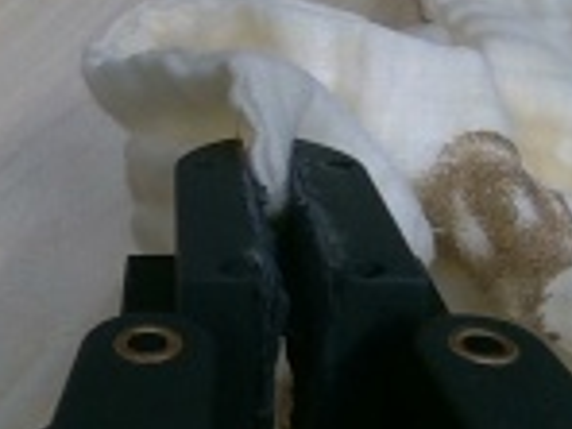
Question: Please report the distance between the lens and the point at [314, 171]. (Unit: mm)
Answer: ~98 mm

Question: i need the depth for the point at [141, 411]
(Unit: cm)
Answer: ~6.4 cm

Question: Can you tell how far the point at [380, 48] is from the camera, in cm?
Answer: ~13.4 cm

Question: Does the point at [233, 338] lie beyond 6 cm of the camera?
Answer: yes

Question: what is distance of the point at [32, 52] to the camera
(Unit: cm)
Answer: ~17.8 cm

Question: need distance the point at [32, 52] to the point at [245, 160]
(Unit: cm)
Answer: ~9.5 cm

